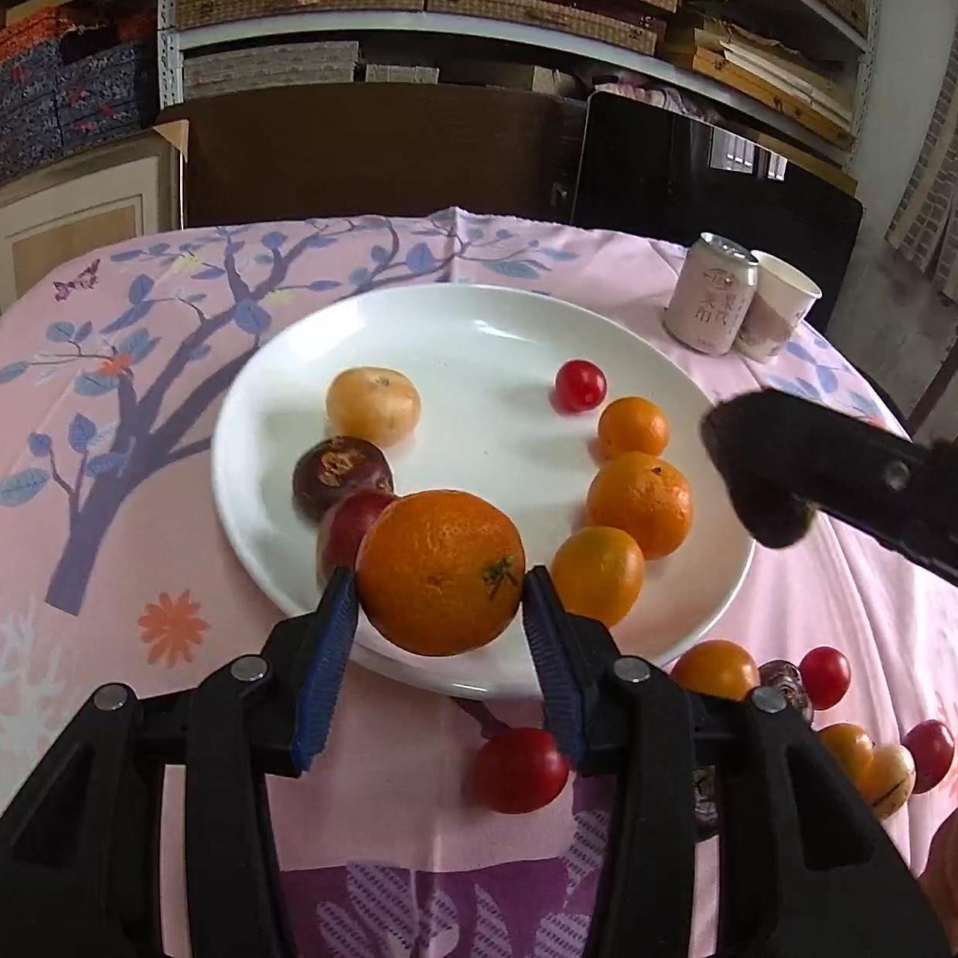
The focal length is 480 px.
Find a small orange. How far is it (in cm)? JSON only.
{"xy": [443, 561], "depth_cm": 10.7}
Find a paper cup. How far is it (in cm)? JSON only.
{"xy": [782, 300], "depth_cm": 29.7}
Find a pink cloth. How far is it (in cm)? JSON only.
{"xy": [43, 554], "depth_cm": 16.8}
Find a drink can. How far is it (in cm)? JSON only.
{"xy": [717, 282], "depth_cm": 29.9}
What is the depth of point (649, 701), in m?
0.065
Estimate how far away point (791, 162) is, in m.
0.773
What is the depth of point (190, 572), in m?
0.177
